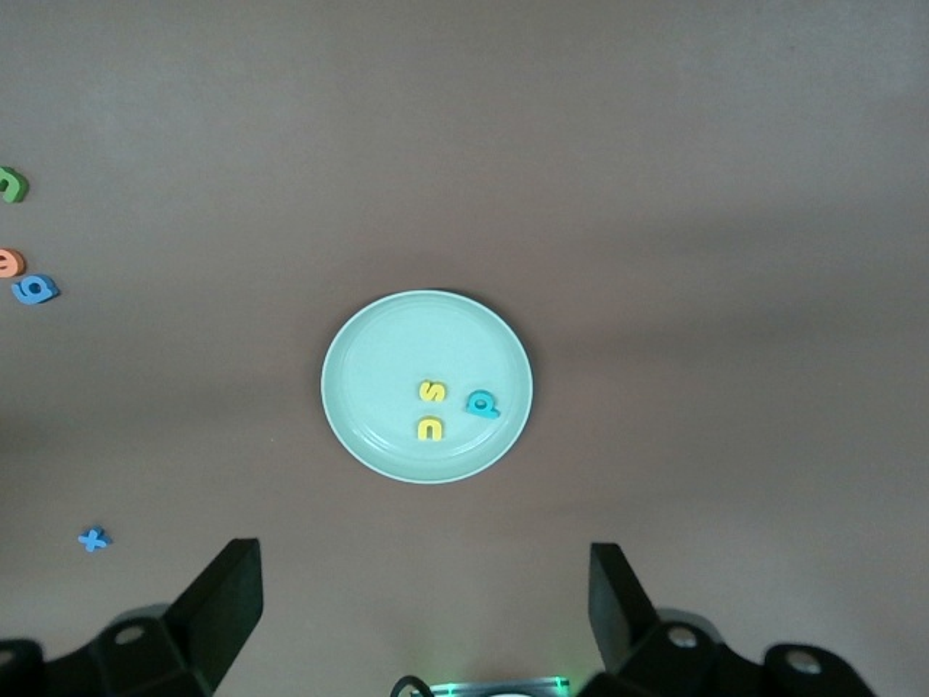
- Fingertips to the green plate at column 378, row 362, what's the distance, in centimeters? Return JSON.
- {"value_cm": 38.5}
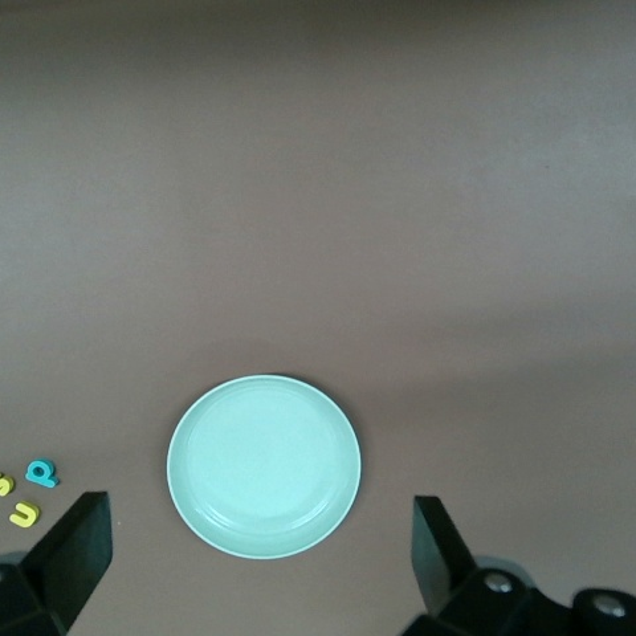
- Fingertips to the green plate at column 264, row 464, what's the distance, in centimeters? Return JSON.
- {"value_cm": 39.3}
